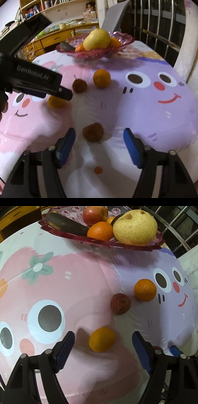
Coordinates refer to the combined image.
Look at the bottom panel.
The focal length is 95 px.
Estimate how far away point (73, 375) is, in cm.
11.8
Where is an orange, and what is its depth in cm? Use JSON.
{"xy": [102, 339], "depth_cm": 11.3}
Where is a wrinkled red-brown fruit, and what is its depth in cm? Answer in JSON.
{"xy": [121, 304], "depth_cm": 12.8}
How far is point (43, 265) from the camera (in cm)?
14.2
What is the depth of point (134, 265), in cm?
18.1
